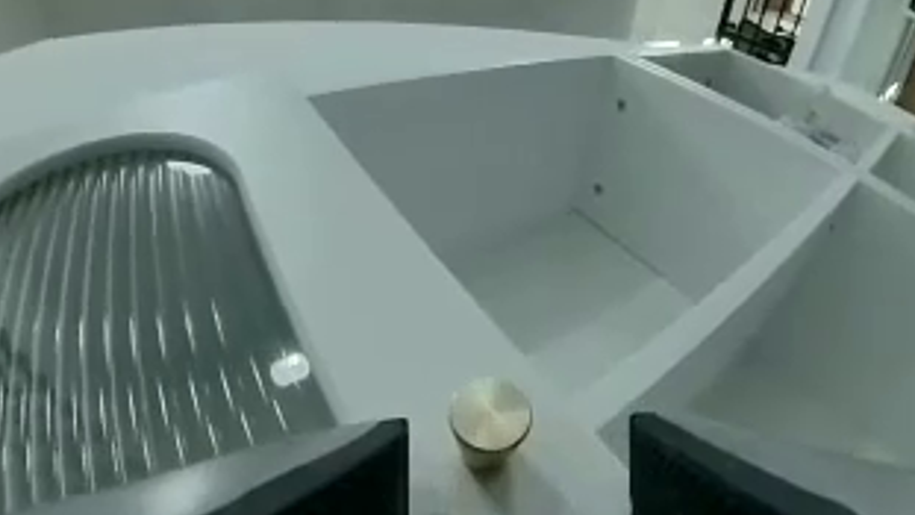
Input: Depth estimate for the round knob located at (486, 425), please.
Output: 9.1 cm
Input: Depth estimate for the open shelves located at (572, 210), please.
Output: 69.6 cm
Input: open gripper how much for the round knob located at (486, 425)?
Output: 1.7 cm
